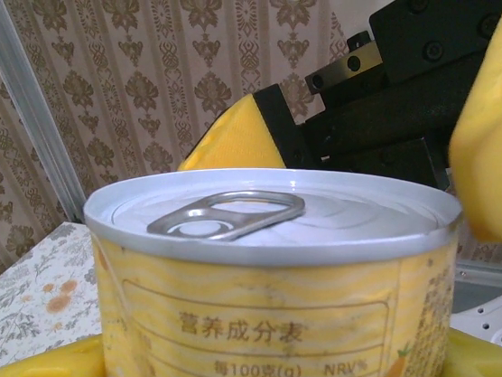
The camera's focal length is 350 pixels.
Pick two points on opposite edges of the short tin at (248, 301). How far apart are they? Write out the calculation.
True span ≈ 5.8 cm
Edge pixels: (100, 301), (451, 301)
Span in the image = 451 − 100 = 351 px
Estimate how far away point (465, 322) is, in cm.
35.3
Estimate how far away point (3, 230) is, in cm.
70.0
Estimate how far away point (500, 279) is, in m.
0.606
